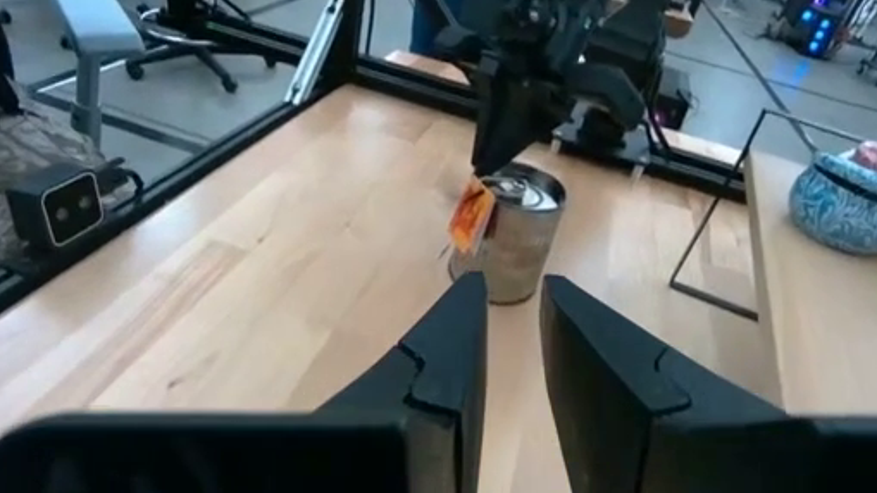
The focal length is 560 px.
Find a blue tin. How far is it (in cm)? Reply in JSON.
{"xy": [857, 207], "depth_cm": 30.7}
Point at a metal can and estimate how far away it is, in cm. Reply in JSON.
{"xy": [516, 243], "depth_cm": 41.5}
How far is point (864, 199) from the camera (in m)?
0.30
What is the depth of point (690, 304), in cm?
49.6
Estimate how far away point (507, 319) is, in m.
0.43
